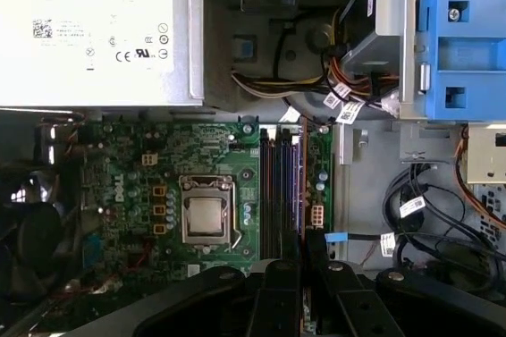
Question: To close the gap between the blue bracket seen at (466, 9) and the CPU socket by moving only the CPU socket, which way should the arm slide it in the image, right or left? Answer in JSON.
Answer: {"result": "right"}

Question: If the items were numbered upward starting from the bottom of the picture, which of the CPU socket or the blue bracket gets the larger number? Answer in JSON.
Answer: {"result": "the blue bracket"}

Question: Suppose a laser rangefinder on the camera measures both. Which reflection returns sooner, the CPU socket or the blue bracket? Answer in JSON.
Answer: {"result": "the blue bracket"}

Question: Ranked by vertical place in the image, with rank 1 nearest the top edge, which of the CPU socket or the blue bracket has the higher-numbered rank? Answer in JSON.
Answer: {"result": "the CPU socket"}

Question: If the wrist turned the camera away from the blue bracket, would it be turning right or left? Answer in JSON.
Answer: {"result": "left"}

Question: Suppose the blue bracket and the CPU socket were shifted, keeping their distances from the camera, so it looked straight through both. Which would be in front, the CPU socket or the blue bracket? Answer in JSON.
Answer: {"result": "the blue bracket"}

